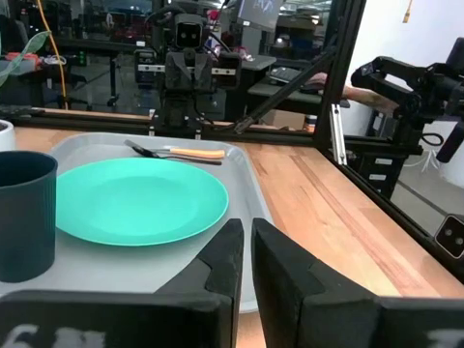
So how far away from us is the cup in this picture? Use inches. 9.6 inches
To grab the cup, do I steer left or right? left
